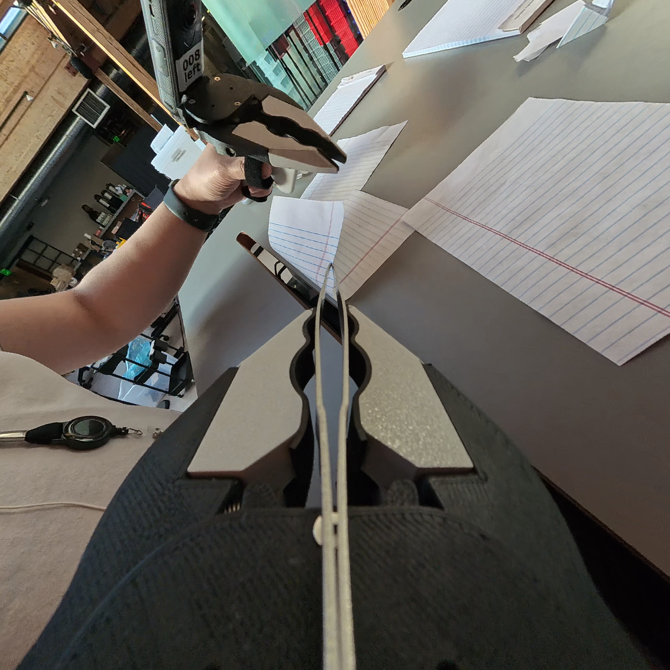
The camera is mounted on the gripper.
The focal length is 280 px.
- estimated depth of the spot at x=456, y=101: 27 centimeters.
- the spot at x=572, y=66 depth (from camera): 20 centimeters.
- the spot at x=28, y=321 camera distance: 32 centimeters.
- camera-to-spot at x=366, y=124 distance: 38 centimeters.
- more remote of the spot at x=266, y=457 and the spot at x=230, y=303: The spot at x=230, y=303.
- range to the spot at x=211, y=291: 44 centimeters.
